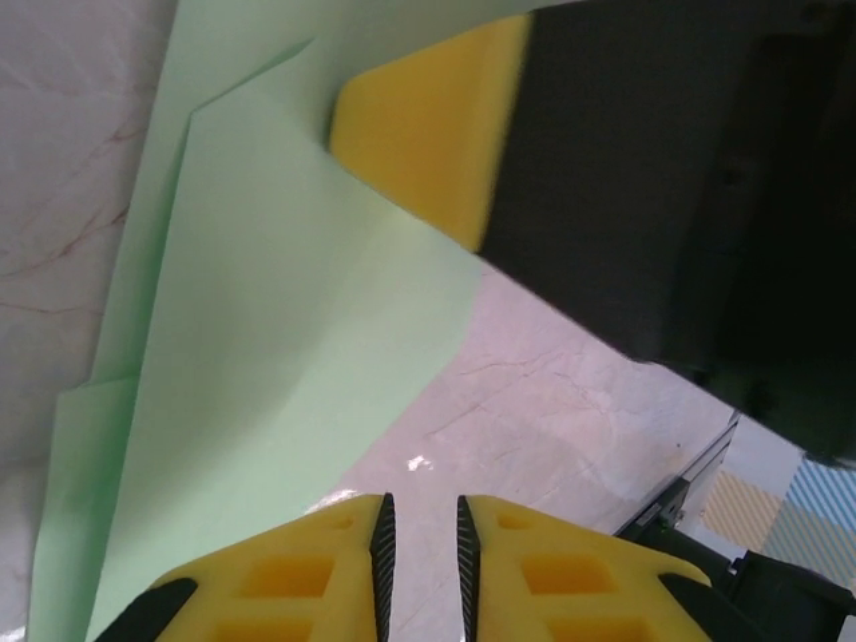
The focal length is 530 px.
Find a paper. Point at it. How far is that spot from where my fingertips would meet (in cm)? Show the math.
Where the fingertips would meet: at (424, 521), depth ≈ 9.3 cm
Paper: at (94, 413), depth ≈ 8.9 cm
Forward = object depth − fingertip depth = 8.9 − 9.3 = -0.4 cm
Right of the fingertips ≈ -5.6 cm
Down from the fingertips ≈ -2.0 cm
Distance = √(forward² + right² + down²) = √((-0.4)² + (-5.6)² + (-2.0)²) = 6.0 cm
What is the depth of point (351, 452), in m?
0.140
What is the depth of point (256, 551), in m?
0.069
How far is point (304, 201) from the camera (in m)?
0.104
